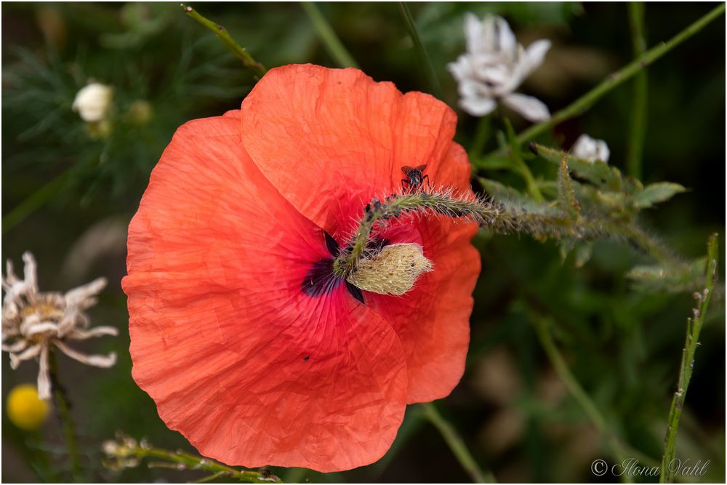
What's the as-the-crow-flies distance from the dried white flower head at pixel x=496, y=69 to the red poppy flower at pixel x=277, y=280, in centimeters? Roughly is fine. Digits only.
8

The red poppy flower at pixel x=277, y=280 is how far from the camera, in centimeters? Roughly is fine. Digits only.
18

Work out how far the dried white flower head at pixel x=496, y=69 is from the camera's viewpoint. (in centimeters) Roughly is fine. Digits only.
22

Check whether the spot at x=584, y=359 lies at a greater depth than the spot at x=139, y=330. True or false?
true

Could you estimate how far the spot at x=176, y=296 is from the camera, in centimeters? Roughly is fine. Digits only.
17

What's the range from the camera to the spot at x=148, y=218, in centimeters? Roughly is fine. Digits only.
17

